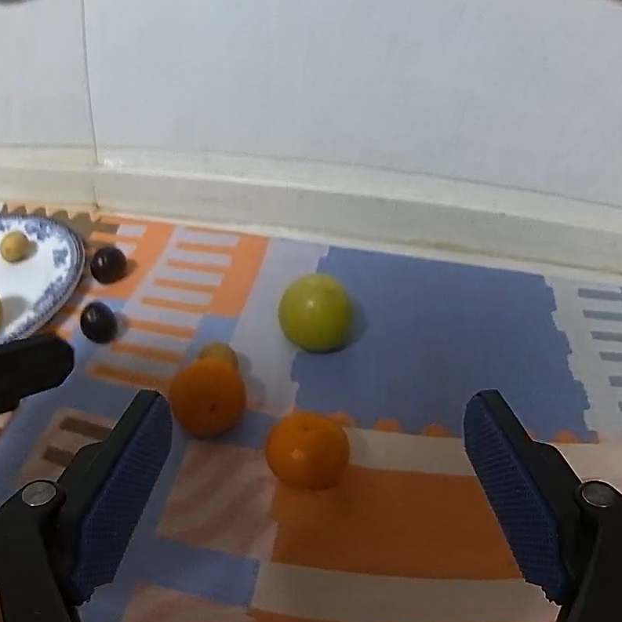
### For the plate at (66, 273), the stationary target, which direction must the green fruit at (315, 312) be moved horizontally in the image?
Left.

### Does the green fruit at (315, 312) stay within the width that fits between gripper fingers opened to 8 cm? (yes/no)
Yes.

